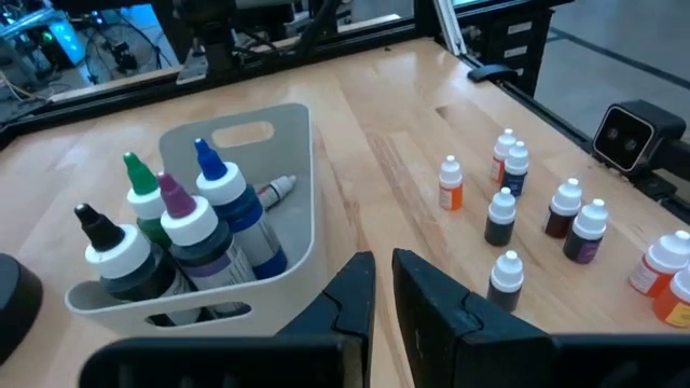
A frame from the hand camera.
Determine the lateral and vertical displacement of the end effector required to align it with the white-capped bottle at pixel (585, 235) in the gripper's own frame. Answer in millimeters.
144 millimeters to the right; 44 millimeters down
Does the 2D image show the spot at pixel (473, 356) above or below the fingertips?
below
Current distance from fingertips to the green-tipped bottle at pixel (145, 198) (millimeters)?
around 159 millimeters
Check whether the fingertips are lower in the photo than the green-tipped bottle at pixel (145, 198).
yes
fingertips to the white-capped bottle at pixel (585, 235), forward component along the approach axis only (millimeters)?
around 106 millimeters
